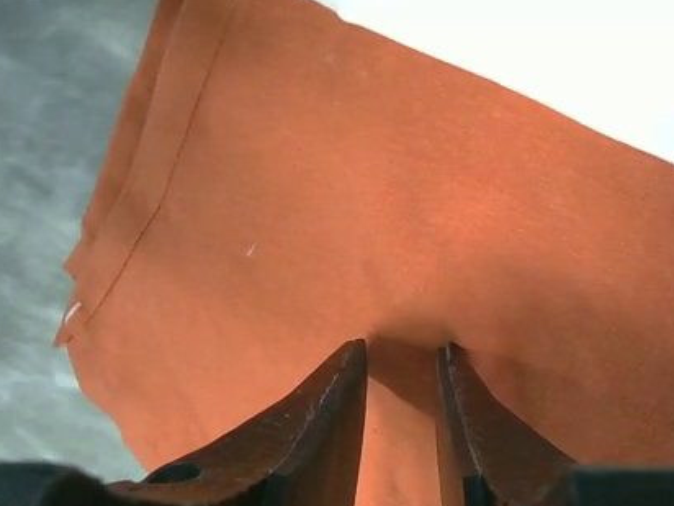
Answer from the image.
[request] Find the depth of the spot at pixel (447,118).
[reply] 13.0 centimetres
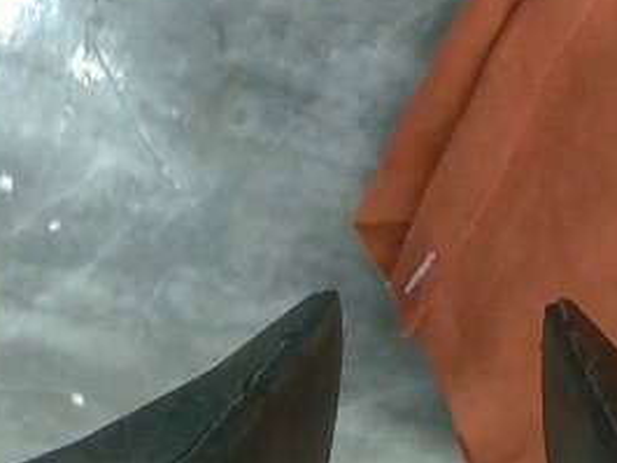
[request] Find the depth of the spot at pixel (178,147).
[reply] 16.8 centimetres
